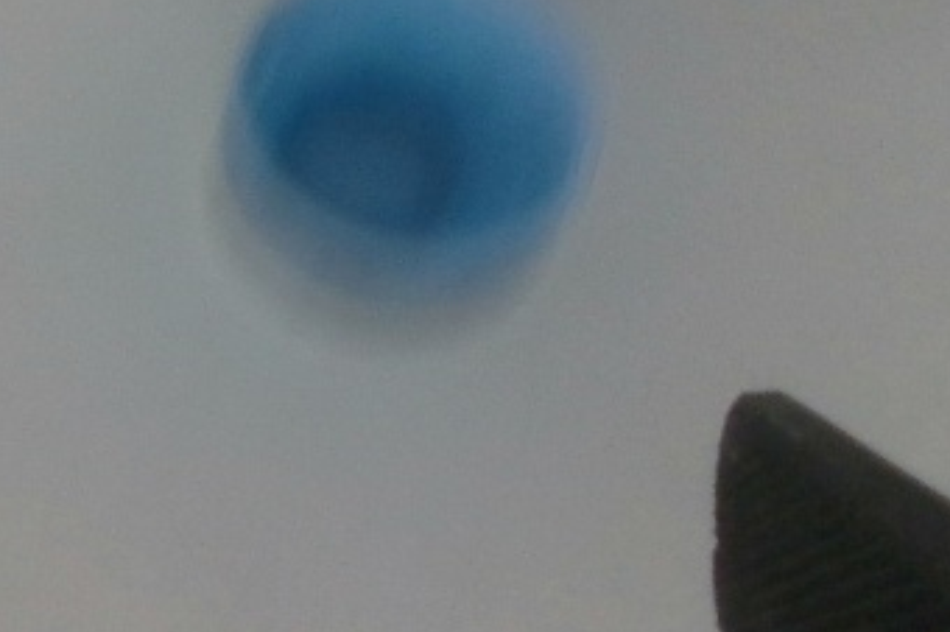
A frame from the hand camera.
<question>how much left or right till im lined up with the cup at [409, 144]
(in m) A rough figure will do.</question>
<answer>That's 0.03 m right.</answer>
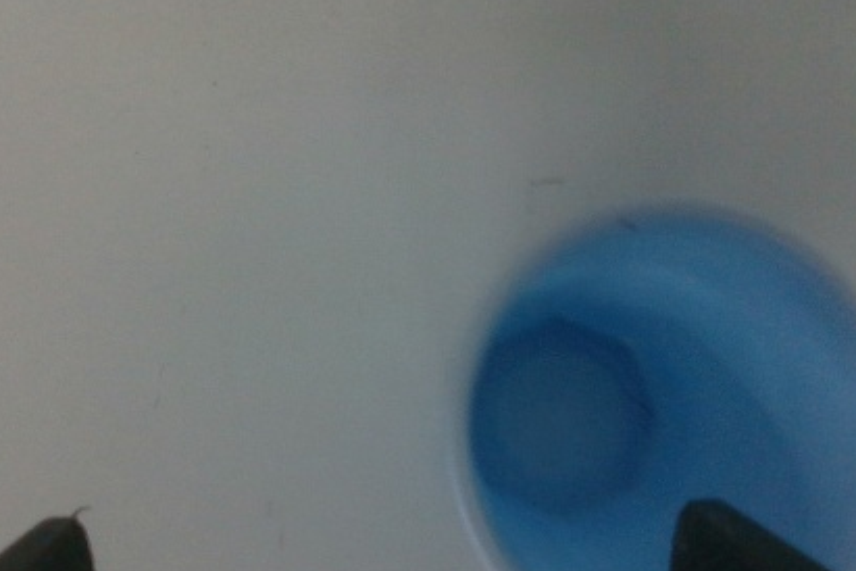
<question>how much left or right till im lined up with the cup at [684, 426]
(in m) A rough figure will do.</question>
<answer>That's 0.07 m right.</answer>
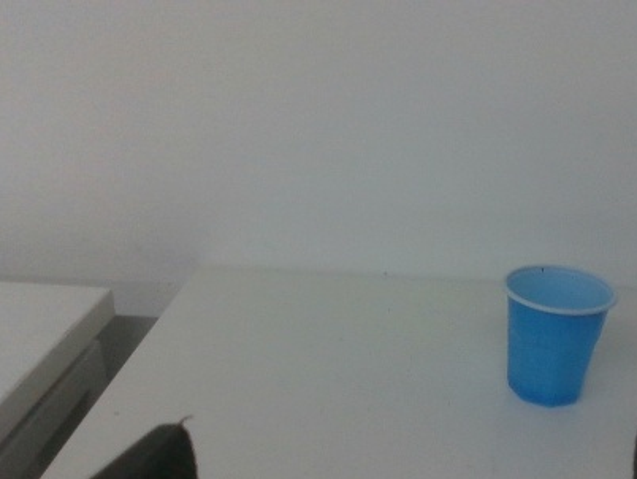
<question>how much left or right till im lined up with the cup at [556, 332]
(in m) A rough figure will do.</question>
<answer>That's 0.10 m right.</answer>
